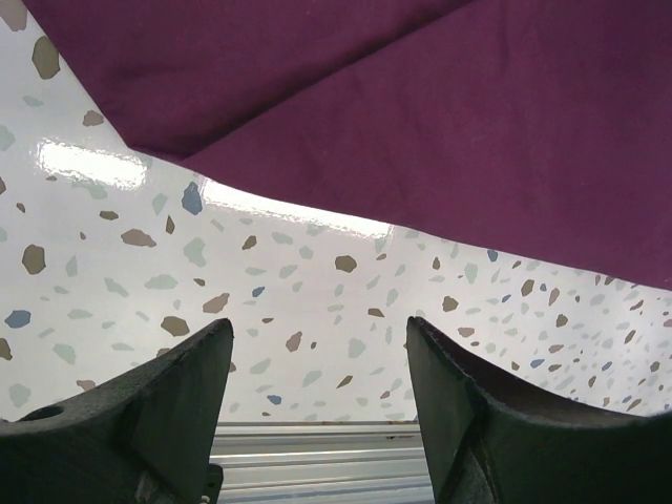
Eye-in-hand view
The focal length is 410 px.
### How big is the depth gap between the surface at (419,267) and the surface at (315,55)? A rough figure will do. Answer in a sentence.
The surface at (419,267) is farther by 10 centimeters.

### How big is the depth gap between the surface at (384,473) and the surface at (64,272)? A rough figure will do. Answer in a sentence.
The surface at (384,473) is farther by 20 centimeters.

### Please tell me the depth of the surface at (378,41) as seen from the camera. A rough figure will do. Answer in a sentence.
Its depth is about 25 centimeters.

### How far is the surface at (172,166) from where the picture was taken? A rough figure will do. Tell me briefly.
Around 25 centimeters.

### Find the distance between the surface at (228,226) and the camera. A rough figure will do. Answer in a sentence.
It's roughly 28 centimeters from the lens.

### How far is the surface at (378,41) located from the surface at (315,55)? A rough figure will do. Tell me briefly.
Somewhere around 4 centimeters.

